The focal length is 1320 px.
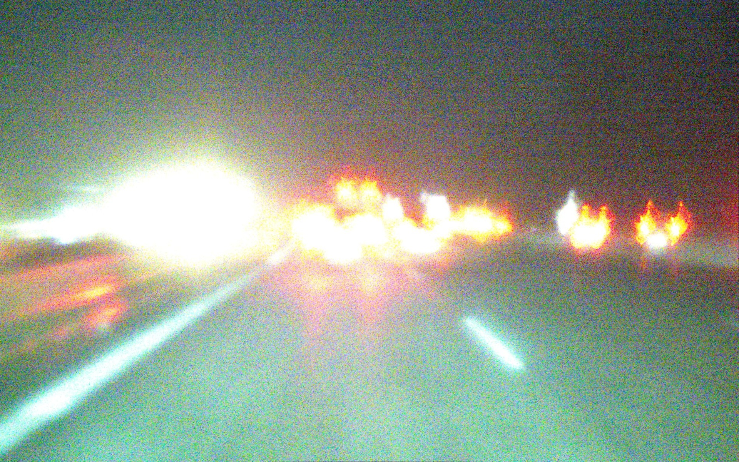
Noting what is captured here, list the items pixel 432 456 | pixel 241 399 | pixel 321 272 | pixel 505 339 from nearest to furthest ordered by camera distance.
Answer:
pixel 432 456 → pixel 241 399 → pixel 505 339 → pixel 321 272

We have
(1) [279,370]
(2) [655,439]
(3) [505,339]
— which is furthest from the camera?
(3) [505,339]

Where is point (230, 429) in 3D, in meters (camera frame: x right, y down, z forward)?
(-0.95, 1.41, 9.22)

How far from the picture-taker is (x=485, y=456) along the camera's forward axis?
8.32m

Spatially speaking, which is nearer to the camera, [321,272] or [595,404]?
[595,404]

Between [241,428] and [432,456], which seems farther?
[241,428]

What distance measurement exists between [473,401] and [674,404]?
1.62 m

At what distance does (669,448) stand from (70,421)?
4249mm

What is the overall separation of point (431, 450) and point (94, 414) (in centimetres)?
291

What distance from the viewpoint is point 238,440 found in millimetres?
8914

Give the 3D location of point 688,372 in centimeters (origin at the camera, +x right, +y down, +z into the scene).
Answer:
(318, 143, 1307)

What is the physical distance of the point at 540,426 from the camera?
370 inches

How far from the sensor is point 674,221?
6250 cm

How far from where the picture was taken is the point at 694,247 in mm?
62420

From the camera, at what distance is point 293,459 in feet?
26.9

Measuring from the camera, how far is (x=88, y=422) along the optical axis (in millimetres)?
9694

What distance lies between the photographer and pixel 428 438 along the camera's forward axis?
350 inches

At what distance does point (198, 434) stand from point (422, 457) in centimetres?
174

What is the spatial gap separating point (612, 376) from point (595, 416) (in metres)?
2.66

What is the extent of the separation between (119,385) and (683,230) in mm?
53335

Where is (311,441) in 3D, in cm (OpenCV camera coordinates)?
(-37, 144, 889)

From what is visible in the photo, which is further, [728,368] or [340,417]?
[728,368]

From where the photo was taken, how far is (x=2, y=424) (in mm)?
9590
